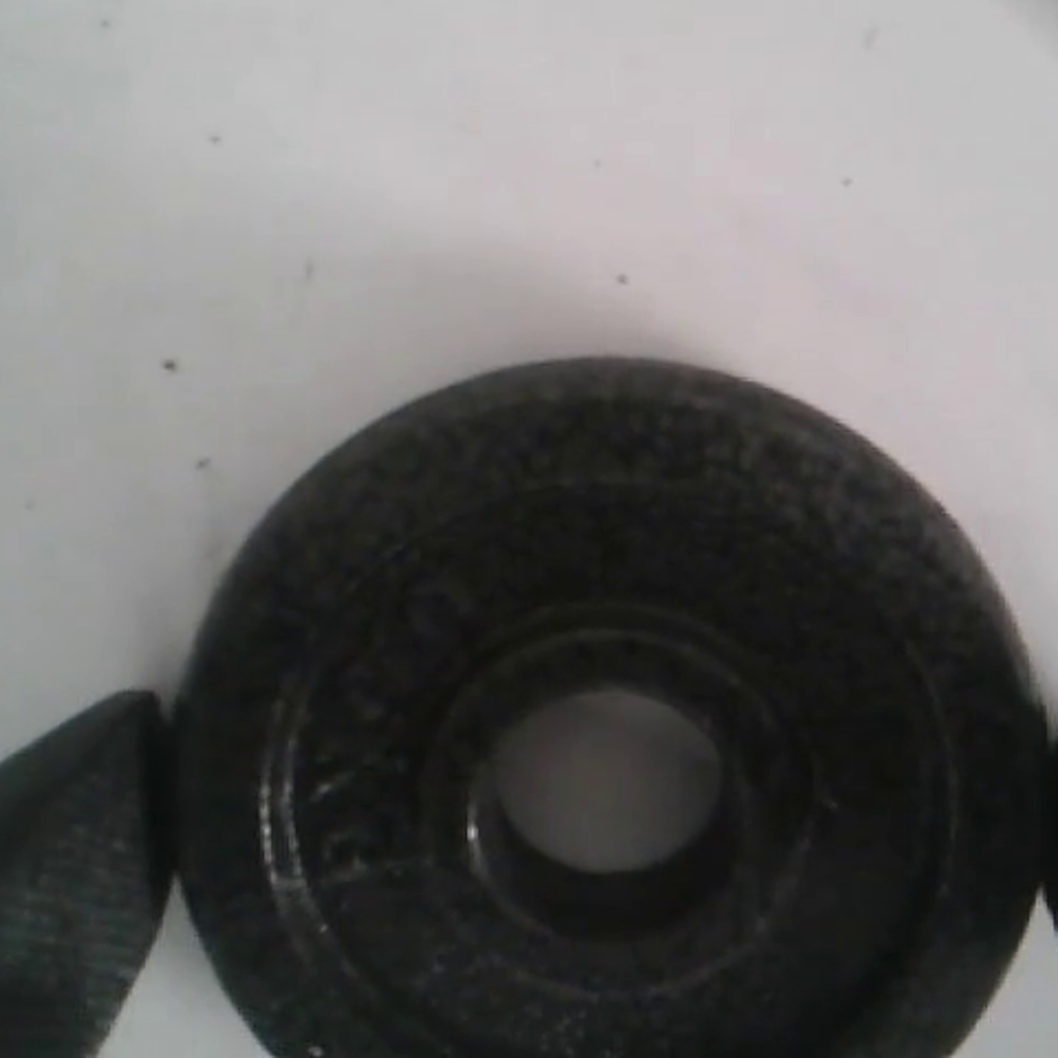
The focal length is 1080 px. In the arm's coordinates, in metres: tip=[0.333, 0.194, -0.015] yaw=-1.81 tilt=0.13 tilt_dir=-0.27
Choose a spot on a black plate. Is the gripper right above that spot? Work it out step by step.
Black plate: pixel (605, 554)
Spot straight below the gripper: (616, 772)
Gap right in the image ≈ -0.002 m
Gap up in the image ≈ 0.028 m
Image right, in the arm's axes = (cos(yaw), sin(yaw)) = (cos(-1.81), sin(-1.81)) = (-0.237, -0.972)
Image up, in the arm's axes = (-sin(yaw), cos(yaw)) = (0.972, -0.237)
Move = gap right × image right + gap up × image up = -0.002 × (-0.237, -0.972) + 0.028 × (0.972, -0.237) = (0.028, -0.005) m
Goal = tip + move = (0.333, 0.194) + (0.028, -0.005) = (0.361, 0.189) m
Length of the move = √(0.028² + (-0.005)²) = 0.028 m
Lined up (within 0.02 m)? 0.028 ≥ 0.02, so no
